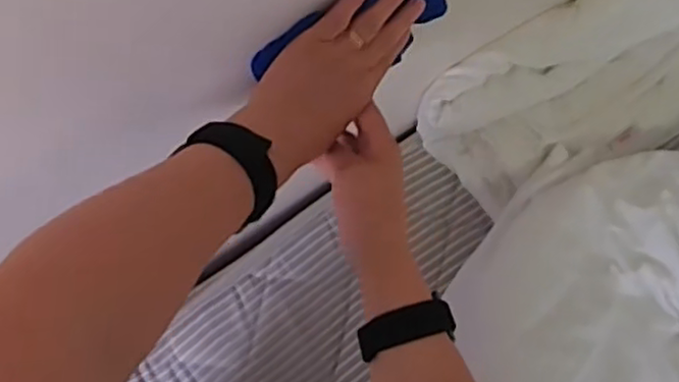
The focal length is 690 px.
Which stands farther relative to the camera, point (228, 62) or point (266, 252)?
point (266, 252)

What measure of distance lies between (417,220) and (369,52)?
41.1 centimetres

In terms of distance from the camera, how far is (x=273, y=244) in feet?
2.922

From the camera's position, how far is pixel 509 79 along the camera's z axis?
80.5cm

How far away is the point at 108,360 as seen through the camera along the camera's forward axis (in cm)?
32.9

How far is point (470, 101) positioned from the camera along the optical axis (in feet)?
2.617

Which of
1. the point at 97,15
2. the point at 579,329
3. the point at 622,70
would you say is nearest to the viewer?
the point at 97,15

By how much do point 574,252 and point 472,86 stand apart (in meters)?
0.230

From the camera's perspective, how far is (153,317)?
364mm

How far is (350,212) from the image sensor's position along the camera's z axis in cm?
48.4

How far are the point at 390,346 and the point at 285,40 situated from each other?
0.226m

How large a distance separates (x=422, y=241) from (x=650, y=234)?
28.6 centimetres

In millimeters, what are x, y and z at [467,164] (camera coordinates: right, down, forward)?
(162, -34, 854)

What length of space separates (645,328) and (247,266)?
0.472 meters

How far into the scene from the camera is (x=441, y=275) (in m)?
0.855

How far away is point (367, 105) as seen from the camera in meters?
0.523

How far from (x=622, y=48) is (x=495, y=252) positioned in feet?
1.074

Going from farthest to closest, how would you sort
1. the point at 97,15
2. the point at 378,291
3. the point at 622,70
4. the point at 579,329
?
the point at 622,70
the point at 579,329
the point at 378,291
the point at 97,15

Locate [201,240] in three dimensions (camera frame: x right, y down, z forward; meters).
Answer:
(-0.076, 0.027, 0.399)

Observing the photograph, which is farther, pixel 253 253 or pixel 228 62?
pixel 253 253

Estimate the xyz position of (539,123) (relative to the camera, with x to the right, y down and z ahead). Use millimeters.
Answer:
(232, -78, 774)

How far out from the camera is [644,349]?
2.251 ft

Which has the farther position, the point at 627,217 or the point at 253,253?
the point at 253,253
